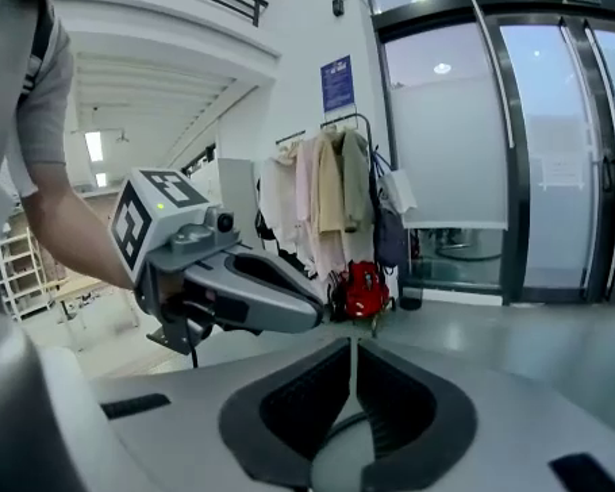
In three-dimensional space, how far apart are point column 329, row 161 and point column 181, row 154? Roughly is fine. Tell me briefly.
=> About 13 ft apart.
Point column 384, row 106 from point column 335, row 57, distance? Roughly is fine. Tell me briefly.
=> Best guess: 2 ft.
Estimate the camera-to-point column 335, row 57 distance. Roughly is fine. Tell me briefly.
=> Point column 335, row 57 sits about 4 ft away.
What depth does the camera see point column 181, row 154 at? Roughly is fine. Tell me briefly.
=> The camera is 13 ft from point column 181, row 154.
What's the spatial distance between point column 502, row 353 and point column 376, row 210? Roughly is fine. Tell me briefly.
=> The distance is about 4 ft.
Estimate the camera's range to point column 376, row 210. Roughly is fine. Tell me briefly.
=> About 4 ft.
